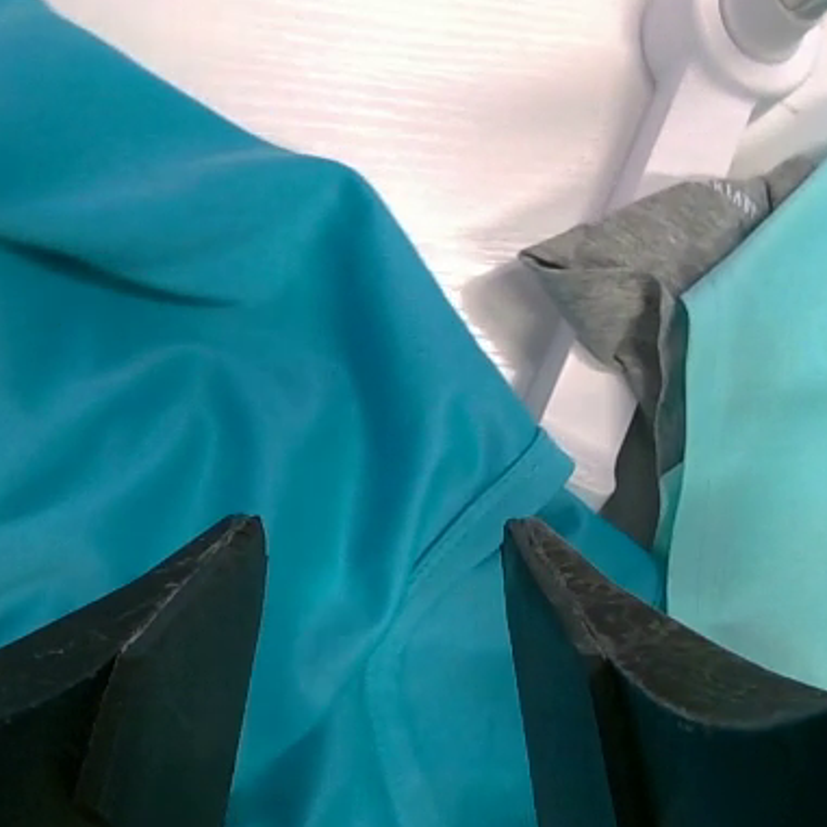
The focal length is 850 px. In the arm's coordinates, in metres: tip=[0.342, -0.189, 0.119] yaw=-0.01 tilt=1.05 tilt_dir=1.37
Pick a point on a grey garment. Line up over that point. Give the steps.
Grey garment: pixel (617, 274)
Where the gripper would land: (310, 537)
Error right in the picture ≈ 0.090 m
Error up in the picture ≈ 0.078 m
Picture right, in the arm's axes = (cos(yaw), sin(yaw)) = (cos(-0.01), sin(-0.01)) = (1.000, -0.010)
Picture up, in the arm's axes = (-sin(yaw), cos(yaw)) = (0.010, 1.000)
Move = error right × picture right + error up × picture up = 0.090 × (1.000, -0.010) + 0.078 × (0.010, 1.000) = (0.091, 0.077) m
New position = tip + move = (0.342, -0.189) + (0.091, 0.077) = (0.433, -0.112) m
Length of the move = √(0.091² + 0.077²) = 0.119 m
Lined up to begin with (within 0.02 m)? 0.119 ≥ 0.02, so no
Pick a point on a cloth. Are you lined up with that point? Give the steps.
Cloth: pixel (44, 324)
Where the gripper would land: (310, 537)
Error right in the picture ≈ -0.062 m
Error up in the picture ≈ 0.047 m
Picture right, in the arm's axes = (cos(yaw), sin(yaw)) = (cos(-0.01), sin(-0.01)) = (1.000, -0.010)
Picture up, in the arm's axes = (-sin(yaw), cos(yaw)) = (0.010, 1.000)
Move = error right × picture right + error up × picture up = -0.062 × (1.000, -0.010) + 0.047 × (0.010, 1.000) = (-0.062, 0.048) m
New position = tip + move = (0.342, -0.189) + (-0.062, 0.048) = (0.280, -0.141) m
Length of the move = √((-0.062)² + 0.048²) = 0.078 m
Lined up (within 0.02 m)? 0.078 ≥ 0.02, so no
